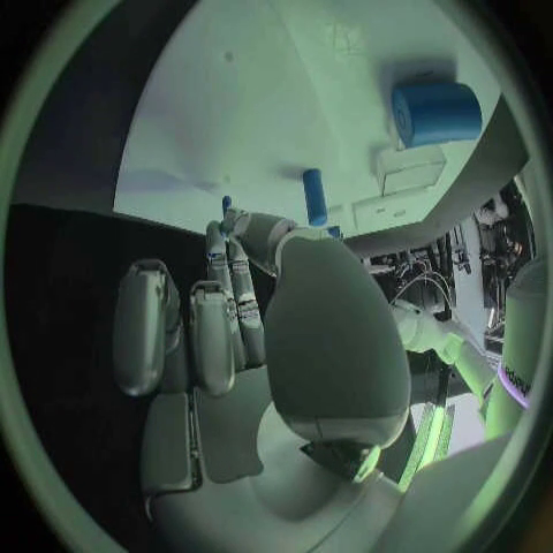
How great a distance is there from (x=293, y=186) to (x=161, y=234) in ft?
0.668

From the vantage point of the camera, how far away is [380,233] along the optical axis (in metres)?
0.321

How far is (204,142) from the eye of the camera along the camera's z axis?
0.086 m

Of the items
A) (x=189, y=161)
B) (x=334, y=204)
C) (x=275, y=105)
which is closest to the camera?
(x=275, y=105)

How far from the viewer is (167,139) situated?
0.074 m

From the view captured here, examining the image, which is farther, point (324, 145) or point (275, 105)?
point (324, 145)

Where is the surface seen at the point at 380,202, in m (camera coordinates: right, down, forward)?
(0.146, -0.080, 0.173)

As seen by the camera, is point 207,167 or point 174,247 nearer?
point 207,167

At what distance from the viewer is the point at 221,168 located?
4.45 inches

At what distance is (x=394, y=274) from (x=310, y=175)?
1.748m

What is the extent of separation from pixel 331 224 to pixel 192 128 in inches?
8.86

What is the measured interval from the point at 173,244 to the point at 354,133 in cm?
26.7

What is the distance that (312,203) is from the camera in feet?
0.379

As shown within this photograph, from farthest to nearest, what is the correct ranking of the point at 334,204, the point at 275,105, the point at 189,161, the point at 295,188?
the point at 334,204 → the point at 295,188 → the point at 189,161 → the point at 275,105

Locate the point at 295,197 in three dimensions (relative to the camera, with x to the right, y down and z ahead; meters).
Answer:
(0.026, -0.071, 0.169)

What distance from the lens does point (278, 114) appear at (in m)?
0.077

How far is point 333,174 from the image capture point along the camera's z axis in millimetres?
136

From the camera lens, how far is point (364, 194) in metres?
0.169

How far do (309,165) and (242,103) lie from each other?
0.073 meters

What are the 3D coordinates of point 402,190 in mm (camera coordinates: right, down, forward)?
(170, -89, 151)

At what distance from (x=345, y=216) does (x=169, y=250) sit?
0.936 ft

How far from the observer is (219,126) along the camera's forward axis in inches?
3.07

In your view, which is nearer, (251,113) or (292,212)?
(251,113)
